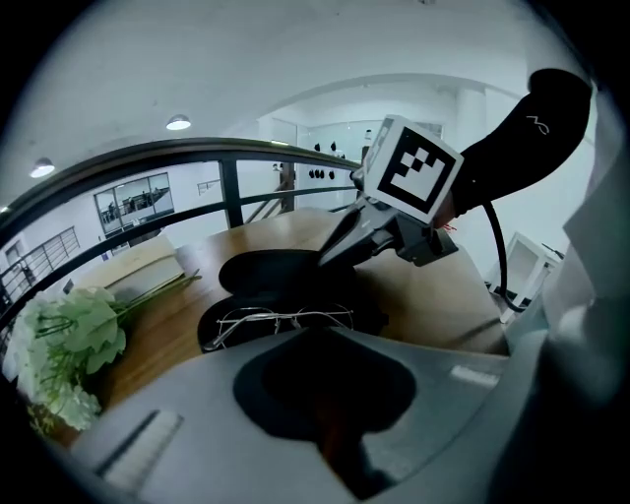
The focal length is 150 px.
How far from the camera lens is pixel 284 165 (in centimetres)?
226.9

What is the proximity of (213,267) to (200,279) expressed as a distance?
0.109 ft

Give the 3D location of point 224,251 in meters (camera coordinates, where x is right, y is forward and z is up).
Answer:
(-0.188, 0.272, 0.005)

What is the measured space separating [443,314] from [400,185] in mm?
167

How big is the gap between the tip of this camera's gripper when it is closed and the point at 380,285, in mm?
118

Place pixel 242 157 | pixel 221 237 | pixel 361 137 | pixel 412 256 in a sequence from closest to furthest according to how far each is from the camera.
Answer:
pixel 412 256 → pixel 221 237 → pixel 242 157 → pixel 361 137

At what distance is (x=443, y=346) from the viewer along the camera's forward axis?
109 mm

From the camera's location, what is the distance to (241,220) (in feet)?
1.791

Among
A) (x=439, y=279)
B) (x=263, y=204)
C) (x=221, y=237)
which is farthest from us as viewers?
(x=263, y=204)

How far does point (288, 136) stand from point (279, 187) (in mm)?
2137

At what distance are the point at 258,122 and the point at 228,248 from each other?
141.27 inches

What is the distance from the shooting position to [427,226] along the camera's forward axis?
0.112m

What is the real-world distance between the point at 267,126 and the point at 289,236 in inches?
144.67

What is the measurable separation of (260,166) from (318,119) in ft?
6.813

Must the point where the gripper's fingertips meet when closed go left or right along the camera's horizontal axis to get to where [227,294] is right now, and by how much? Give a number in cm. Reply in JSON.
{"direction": "left", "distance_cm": 12.5}

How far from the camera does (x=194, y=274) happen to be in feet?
0.662

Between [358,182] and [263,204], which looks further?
[263,204]

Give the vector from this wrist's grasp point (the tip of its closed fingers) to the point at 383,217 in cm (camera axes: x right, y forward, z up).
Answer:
(5.1, 1.7, 8.7)

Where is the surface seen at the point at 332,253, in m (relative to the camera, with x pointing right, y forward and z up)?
(0.018, 0.182, 0.000)

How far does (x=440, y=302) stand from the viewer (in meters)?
0.163

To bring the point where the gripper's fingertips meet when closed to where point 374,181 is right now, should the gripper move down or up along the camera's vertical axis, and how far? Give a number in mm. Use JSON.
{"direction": "up", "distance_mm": 107}

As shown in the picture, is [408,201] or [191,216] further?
[191,216]

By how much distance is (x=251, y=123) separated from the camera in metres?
2.395

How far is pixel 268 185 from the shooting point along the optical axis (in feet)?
7.666

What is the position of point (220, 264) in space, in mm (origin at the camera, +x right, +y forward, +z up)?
(-169, 231, -18)

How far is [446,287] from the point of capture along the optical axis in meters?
0.188
